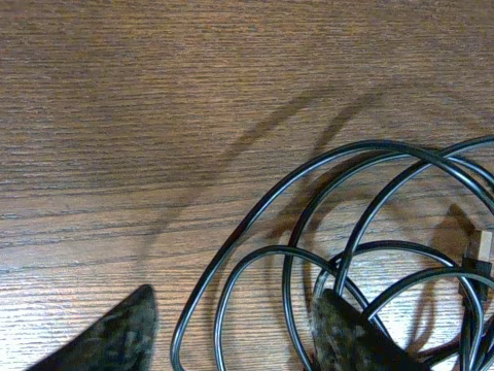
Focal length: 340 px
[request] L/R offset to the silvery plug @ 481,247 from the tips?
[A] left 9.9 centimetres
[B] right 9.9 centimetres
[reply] [B] right 9.9 centimetres
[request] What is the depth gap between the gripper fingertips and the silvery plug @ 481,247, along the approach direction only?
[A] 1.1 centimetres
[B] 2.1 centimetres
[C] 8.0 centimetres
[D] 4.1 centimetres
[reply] [D] 4.1 centimetres
